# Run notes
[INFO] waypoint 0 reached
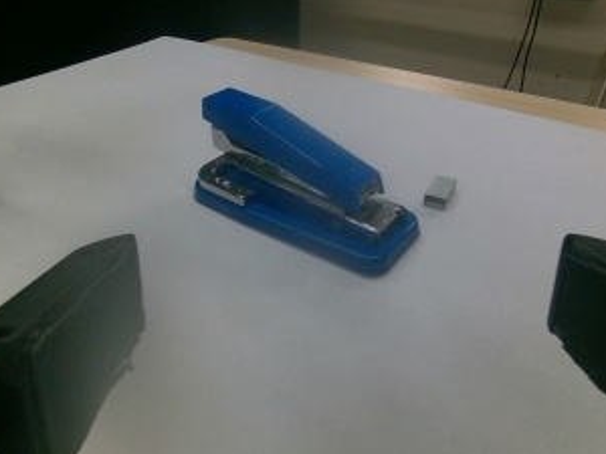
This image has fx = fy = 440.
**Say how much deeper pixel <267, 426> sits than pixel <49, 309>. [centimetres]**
9 centimeters

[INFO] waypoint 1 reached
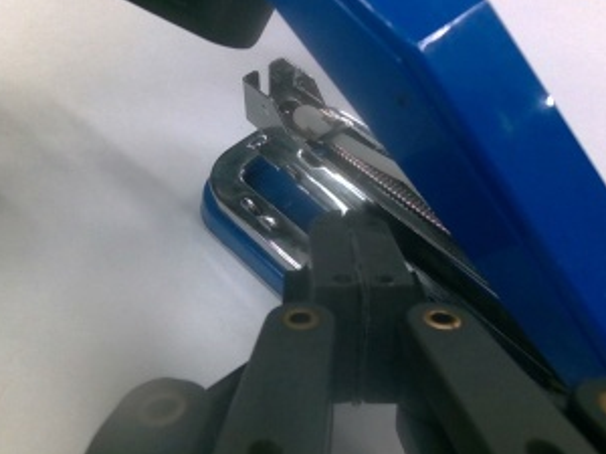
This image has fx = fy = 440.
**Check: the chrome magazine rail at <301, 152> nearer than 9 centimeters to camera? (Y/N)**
N

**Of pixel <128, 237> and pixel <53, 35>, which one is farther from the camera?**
pixel <53, 35>

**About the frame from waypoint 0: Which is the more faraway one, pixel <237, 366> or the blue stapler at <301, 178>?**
the blue stapler at <301, 178>

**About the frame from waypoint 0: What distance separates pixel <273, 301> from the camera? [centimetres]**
20 centimeters

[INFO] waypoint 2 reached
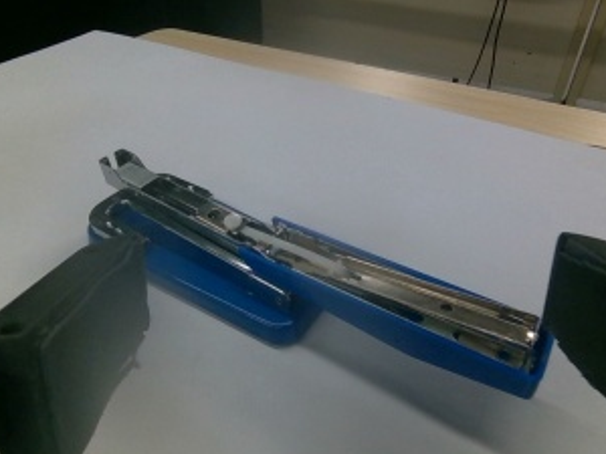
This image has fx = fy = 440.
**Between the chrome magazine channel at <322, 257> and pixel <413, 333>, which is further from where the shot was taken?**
the chrome magazine channel at <322, 257>

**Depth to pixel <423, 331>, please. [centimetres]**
14 centimeters

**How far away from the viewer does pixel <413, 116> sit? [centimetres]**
32 centimeters

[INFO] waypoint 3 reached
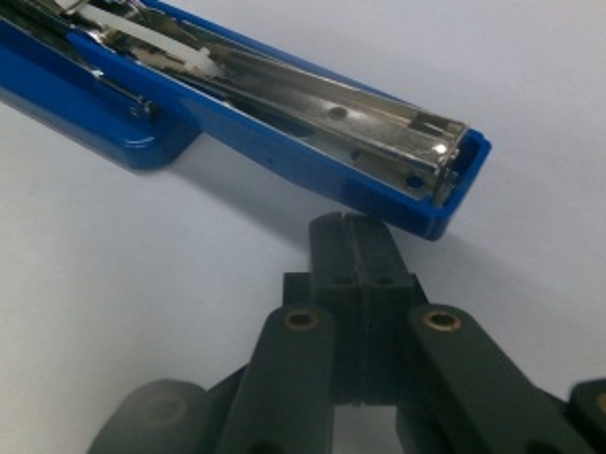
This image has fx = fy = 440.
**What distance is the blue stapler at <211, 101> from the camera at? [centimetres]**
11 centimeters

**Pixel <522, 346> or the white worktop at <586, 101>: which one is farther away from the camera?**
the white worktop at <586, 101>

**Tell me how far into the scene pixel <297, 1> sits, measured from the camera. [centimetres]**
17 centimeters

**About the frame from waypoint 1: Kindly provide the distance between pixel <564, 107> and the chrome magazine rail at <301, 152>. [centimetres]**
12 centimeters

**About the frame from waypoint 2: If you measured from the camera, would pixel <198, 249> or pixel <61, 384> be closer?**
pixel <61, 384>

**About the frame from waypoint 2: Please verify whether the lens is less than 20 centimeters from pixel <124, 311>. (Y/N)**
Y

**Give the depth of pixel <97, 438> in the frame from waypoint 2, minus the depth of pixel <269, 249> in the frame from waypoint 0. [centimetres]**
-8 centimeters

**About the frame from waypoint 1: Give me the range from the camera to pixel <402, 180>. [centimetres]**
10 centimeters

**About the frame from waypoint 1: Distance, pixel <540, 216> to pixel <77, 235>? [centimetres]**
12 centimeters

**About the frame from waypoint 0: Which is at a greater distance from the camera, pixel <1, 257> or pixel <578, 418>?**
pixel <1, 257>

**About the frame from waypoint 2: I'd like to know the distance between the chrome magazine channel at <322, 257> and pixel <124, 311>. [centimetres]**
10 centimeters

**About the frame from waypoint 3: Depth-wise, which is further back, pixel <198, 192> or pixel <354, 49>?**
pixel <354, 49>

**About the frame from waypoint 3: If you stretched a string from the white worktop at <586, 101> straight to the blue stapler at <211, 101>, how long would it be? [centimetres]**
12 centimeters

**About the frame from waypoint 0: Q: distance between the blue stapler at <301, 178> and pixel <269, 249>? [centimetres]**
4 centimeters

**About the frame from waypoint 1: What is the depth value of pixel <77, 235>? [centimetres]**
13 centimeters

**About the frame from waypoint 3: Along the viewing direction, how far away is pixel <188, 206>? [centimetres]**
13 centimeters

